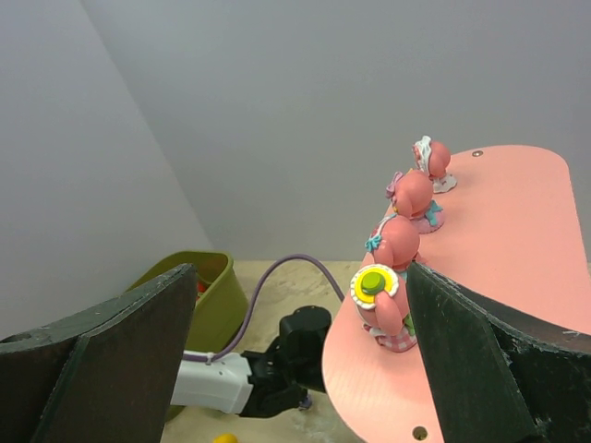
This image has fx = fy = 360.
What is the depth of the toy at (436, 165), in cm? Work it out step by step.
Real size ~ 6.6 cm
Opposite edges: (420, 140), (452, 188)
Apparent size = sqrt((452 - 420)**2 + (188 - 140)**2) = 58 px
Distance = focal length * real size / apparent size = 360 * 6.6 / 58 = 41.0 cm
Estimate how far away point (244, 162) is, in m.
0.94
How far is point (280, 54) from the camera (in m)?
0.73
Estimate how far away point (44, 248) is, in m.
0.78
